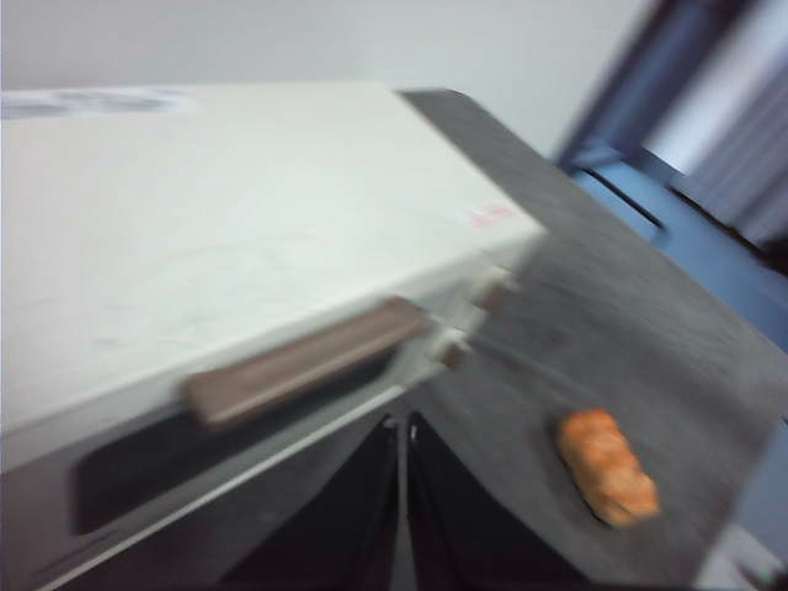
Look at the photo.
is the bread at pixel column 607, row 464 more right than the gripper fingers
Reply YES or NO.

YES.

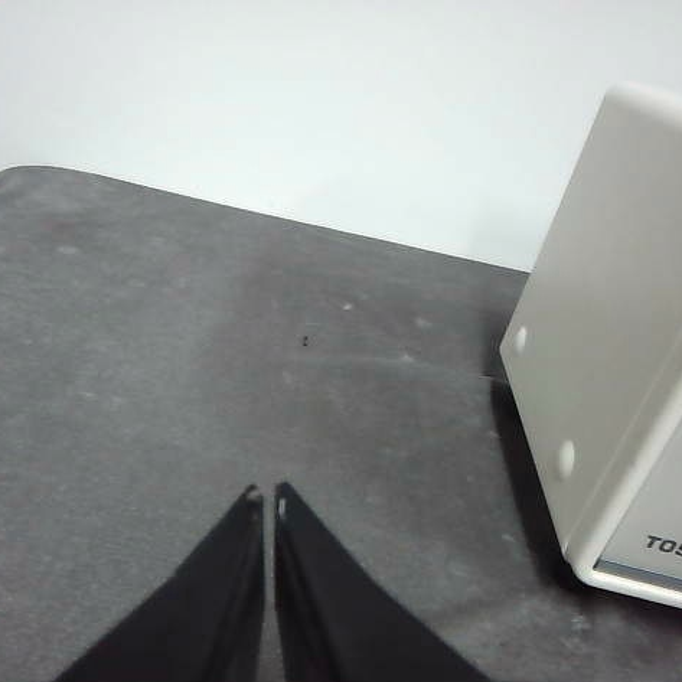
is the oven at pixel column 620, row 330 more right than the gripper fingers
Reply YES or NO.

YES.

